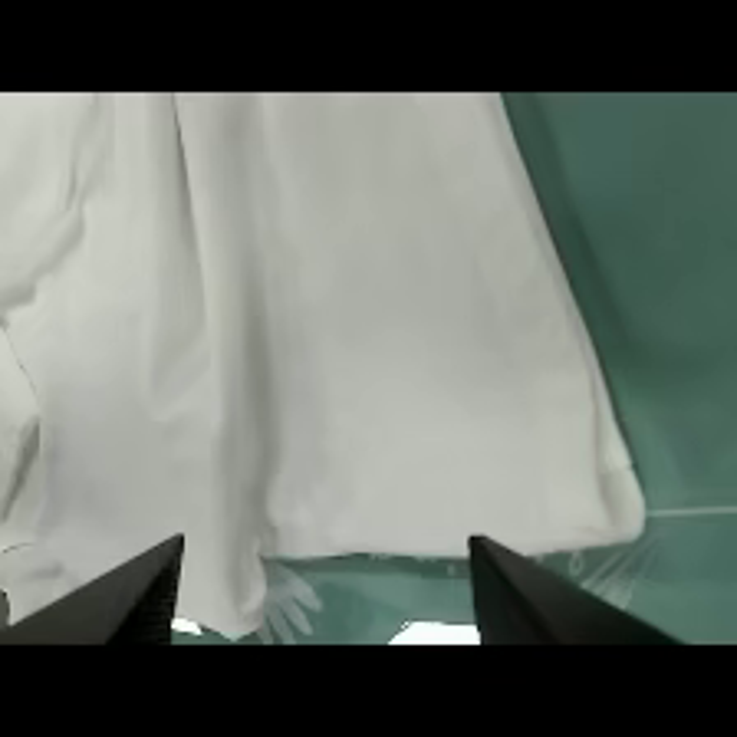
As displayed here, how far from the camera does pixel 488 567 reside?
0.583 feet

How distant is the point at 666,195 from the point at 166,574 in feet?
0.487

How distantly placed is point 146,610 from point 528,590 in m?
0.081

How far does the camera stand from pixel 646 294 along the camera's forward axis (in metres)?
0.191

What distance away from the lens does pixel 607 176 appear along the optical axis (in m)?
0.189

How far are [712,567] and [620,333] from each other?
6.6cm

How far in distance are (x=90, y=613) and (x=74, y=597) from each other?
0.033 ft

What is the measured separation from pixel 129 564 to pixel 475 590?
85mm

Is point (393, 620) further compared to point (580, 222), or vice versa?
point (393, 620)

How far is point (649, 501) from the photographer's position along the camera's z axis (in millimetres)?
207

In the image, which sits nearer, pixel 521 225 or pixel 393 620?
pixel 521 225

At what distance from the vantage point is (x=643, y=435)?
203mm

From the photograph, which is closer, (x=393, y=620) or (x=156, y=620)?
(x=156, y=620)

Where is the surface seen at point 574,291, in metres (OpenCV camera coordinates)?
(0.069, -0.032, 0.205)

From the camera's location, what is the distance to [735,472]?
0.616 ft

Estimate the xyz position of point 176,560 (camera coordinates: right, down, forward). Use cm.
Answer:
(-3.5, 3.7, 18.5)

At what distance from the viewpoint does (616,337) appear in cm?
20.0

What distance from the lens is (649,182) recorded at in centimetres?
18.2

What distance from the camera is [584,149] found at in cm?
19.1

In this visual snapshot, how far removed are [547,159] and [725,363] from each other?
0.069 m

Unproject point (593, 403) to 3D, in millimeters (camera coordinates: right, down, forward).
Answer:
(76, -2, 210)
